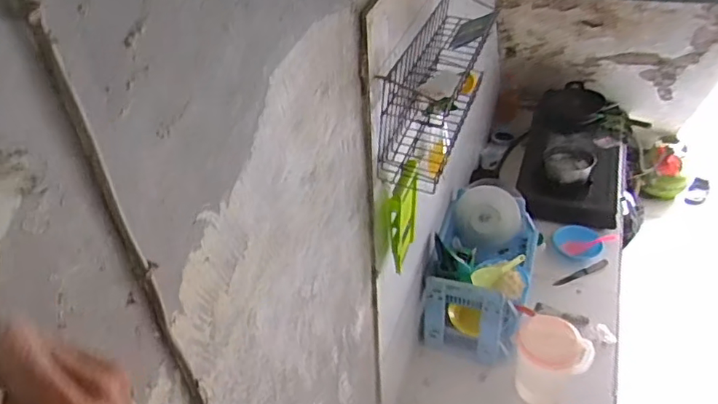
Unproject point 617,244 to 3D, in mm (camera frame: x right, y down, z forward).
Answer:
(959, 159, 2146)

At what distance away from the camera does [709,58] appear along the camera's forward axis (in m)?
2.217

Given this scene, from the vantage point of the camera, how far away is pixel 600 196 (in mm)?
2226

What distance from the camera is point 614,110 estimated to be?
2.542m

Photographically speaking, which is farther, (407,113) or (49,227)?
(407,113)

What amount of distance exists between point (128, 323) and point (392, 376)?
139.8 centimetres

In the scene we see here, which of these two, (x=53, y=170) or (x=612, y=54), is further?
(x=612, y=54)

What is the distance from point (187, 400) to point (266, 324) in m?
0.162

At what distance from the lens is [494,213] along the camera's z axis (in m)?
1.869

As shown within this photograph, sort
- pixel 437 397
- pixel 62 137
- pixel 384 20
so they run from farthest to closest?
1. pixel 437 397
2. pixel 384 20
3. pixel 62 137

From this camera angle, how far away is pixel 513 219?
1.857 metres

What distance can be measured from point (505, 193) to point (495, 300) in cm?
39.7

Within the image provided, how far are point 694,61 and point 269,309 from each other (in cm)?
226.4

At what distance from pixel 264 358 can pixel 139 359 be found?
0.268 m

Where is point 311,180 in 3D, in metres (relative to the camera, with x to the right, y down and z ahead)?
(-0.064, -0.028, 0.725)

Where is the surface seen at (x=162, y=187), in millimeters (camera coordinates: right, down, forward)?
(-159, -12, 435)

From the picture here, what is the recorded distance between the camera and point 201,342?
1.788 ft

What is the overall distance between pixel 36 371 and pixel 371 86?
685mm

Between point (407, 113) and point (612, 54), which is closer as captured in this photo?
point (407, 113)

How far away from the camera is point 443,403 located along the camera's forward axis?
5.585 feet

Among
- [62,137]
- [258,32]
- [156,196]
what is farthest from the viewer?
[258,32]

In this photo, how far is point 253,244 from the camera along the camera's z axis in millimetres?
607

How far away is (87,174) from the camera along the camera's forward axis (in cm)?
35.3
